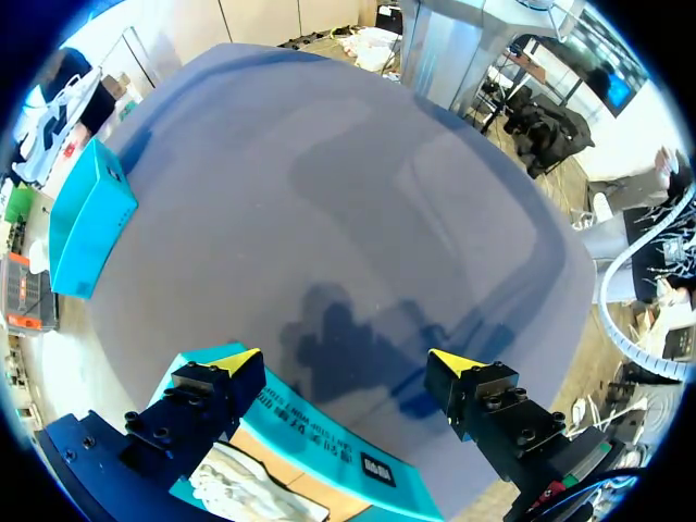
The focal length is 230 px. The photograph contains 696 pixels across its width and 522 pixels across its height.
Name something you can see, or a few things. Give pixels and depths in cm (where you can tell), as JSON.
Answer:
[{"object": "white laces", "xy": [256, 491]}, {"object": "box", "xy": [325, 446], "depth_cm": 20.0}]

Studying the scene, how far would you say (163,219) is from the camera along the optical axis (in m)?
0.345

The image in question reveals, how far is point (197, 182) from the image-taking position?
1.189 ft

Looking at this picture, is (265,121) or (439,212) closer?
(439,212)

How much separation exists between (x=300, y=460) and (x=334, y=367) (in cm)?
15.6

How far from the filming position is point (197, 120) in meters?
0.405

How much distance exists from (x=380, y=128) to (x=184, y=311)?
49.0 centimetres

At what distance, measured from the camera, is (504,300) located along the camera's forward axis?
32.6 centimetres

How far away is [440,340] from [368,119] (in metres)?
0.431

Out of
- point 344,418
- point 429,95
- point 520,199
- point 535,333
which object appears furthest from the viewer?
point 429,95

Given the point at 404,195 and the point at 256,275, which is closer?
the point at 256,275

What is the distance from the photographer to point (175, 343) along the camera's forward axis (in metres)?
0.297

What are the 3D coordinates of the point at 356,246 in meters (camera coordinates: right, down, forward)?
(0.014, -0.029, 0.340)

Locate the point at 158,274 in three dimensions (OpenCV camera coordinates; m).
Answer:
(-0.349, 0.016, 0.322)

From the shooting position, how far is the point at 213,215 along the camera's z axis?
1.138ft

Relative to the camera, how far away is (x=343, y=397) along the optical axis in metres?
0.291

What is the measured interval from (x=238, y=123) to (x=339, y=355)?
504 mm

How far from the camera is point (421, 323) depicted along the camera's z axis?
12.48 inches
